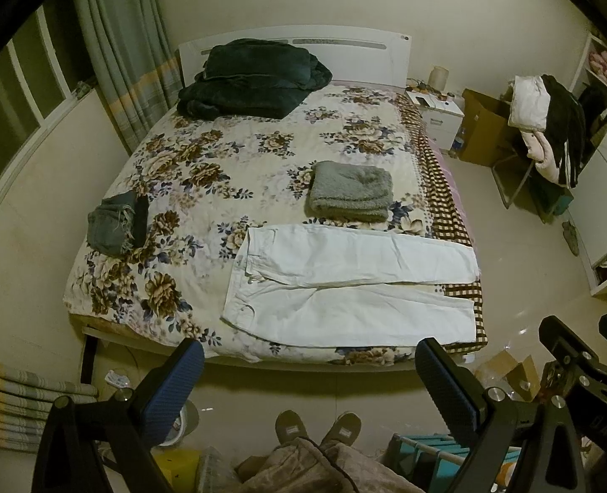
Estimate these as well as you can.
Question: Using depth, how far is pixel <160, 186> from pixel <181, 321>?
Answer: A straight line from pixel <160, 186> to pixel <181, 321> would be 671 mm long.

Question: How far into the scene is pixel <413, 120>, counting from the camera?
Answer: As far as I can tell, pixel <413, 120> is 1375 mm from the camera.

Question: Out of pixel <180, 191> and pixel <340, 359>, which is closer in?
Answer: Of pixel <180, 191> and pixel <340, 359>, the shallower in depth is pixel <340, 359>.

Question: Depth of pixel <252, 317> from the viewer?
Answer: The depth of pixel <252, 317> is 774 mm.

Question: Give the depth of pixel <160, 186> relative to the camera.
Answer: The picture puts pixel <160, 186> at a depth of 1074 mm.

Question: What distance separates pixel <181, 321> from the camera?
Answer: The z-distance from the camera to pixel <181, 321> is 777 mm.

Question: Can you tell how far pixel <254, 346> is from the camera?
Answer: The distance from the camera to pixel <254, 346> comes out to 745 mm.

